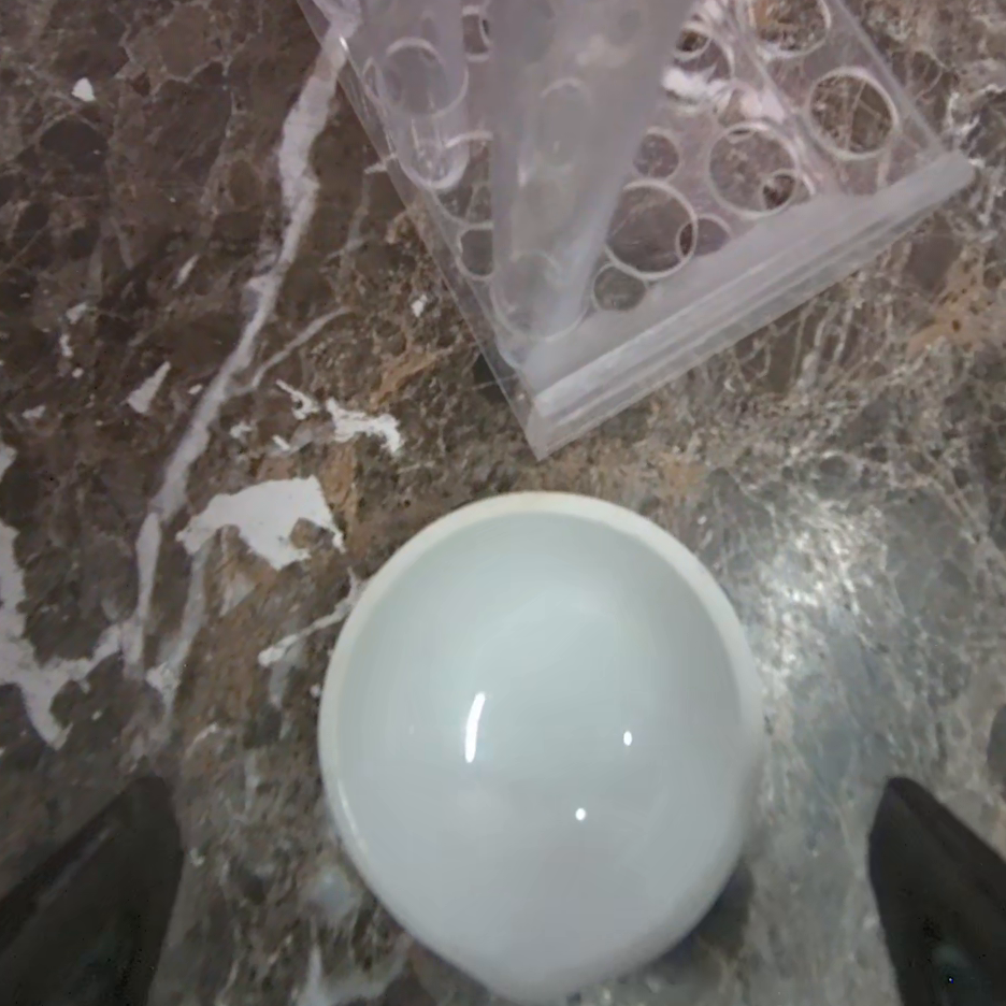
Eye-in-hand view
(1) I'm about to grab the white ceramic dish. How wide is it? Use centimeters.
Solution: approximately 6.5cm
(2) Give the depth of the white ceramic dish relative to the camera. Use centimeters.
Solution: approximately 11.4cm
